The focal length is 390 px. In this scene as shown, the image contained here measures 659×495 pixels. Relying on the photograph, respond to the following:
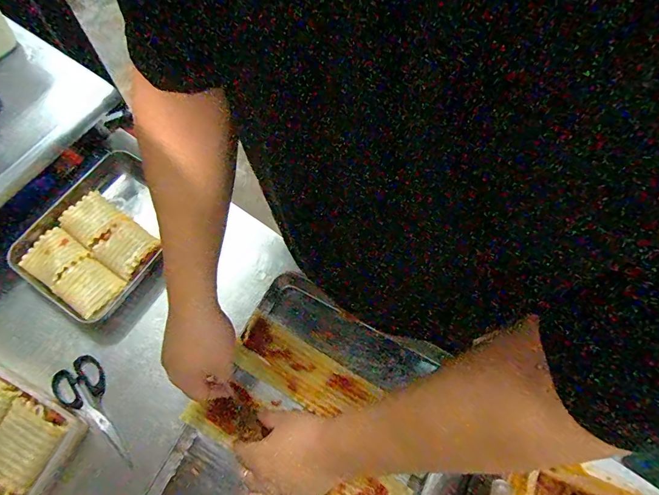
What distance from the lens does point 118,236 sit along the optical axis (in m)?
0.60

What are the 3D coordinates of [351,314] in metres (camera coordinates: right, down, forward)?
(0.027, 0.086, 0.511)

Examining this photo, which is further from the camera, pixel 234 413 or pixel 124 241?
pixel 124 241

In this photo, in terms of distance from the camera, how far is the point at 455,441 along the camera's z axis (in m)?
0.42

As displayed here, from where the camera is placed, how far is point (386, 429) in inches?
17.53

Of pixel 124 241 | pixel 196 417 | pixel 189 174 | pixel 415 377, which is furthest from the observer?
pixel 124 241

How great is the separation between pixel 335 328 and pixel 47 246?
452mm

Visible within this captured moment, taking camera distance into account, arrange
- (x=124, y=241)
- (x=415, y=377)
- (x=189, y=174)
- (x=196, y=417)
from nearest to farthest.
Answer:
(x=189, y=174), (x=415, y=377), (x=196, y=417), (x=124, y=241)

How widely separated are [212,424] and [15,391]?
25.1 cm

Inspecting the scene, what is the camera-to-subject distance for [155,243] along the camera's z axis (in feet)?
1.97

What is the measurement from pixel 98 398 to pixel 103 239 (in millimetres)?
233

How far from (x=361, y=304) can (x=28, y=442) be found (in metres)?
0.43

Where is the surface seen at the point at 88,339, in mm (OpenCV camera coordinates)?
(-356, 136, 556)

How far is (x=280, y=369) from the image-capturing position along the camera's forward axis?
53.7 centimetres

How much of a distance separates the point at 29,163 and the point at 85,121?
0.11 m

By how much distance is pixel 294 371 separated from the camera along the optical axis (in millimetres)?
532

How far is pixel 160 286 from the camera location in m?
0.61

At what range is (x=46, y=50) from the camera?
0.61 m

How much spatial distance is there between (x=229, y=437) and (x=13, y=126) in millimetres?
571

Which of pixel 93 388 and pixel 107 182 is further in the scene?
pixel 107 182

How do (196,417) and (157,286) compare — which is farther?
(157,286)

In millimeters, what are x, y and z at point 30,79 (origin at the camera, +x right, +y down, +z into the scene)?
(-477, -267, 593)

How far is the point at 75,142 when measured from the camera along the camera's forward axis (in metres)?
0.60
